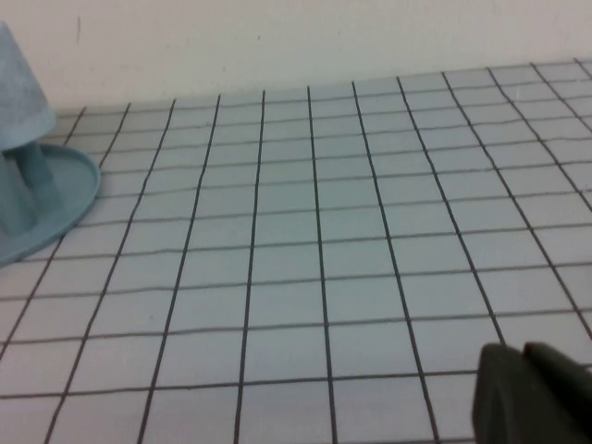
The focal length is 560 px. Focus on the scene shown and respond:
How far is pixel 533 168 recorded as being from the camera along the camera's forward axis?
1.305 feet

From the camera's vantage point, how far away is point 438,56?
20.56 inches

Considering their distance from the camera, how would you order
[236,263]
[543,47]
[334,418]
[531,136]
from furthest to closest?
1. [543,47]
2. [531,136]
3. [236,263]
4. [334,418]

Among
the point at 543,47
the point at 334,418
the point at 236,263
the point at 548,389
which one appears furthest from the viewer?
the point at 543,47

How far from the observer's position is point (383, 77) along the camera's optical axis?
0.527 meters

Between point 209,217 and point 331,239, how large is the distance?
8.5 centimetres

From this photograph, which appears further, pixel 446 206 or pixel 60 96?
pixel 60 96

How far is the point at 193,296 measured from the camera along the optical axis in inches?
12.45

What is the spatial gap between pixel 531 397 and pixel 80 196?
361 mm

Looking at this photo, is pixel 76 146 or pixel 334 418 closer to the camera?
pixel 334 418

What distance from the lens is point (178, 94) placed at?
0.517 metres

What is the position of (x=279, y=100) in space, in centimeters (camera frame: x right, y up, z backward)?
(-0.8, 11.6, -50.3)

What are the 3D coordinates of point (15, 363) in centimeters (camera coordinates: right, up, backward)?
(-13.9, -6.8, -28.6)

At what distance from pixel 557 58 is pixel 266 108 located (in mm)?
283

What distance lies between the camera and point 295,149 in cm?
43.7

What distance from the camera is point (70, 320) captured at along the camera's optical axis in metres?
0.307

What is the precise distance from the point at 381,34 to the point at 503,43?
117 millimetres

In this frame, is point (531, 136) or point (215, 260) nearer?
point (215, 260)

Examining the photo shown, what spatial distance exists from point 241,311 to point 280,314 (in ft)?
0.070

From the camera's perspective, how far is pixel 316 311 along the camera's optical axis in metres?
0.302

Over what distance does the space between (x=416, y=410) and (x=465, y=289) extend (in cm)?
8.4

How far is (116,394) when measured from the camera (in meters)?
0.268

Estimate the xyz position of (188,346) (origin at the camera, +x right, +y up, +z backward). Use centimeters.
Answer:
(-5.2, -6.1, -28.9)
